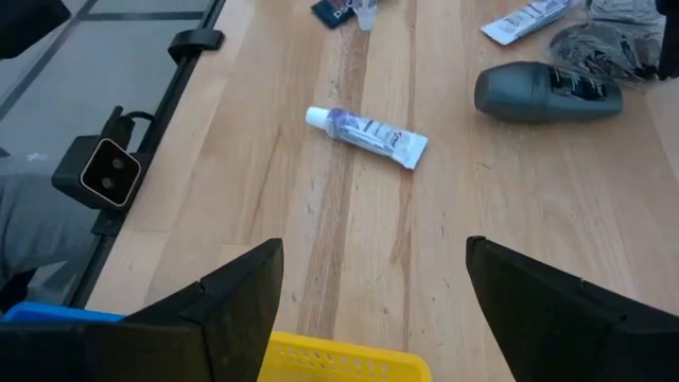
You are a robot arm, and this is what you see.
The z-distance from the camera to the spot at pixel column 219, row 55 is 370 mm.
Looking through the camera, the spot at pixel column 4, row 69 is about 1813 mm away.
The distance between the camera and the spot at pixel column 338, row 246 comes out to 249 mm.
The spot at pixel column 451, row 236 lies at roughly 243 mm from the camera.
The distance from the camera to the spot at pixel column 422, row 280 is 231 mm.
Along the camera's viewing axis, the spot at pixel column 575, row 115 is 259 mm out.
